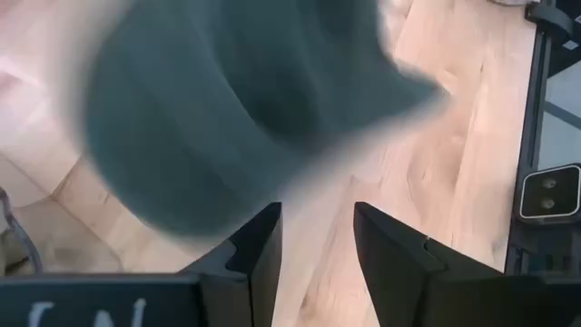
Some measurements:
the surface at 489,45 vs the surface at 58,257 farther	the surface at 489,45
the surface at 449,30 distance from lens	317 millimeters
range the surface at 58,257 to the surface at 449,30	402 millimeters
